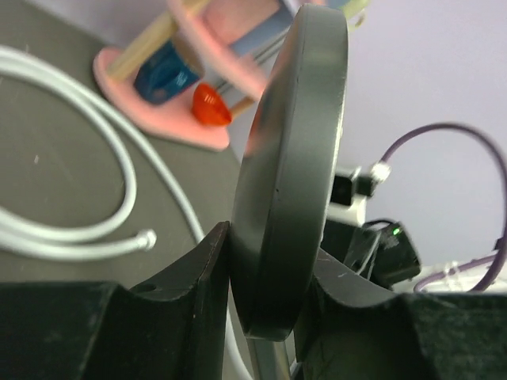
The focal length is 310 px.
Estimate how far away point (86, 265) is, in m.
0.326
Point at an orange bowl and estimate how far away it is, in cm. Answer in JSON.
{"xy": [210, 110], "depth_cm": 67.1}
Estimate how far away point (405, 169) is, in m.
0.771
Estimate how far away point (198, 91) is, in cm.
68.0
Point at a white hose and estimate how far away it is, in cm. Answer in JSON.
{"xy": [24, 237], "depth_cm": 27.7}
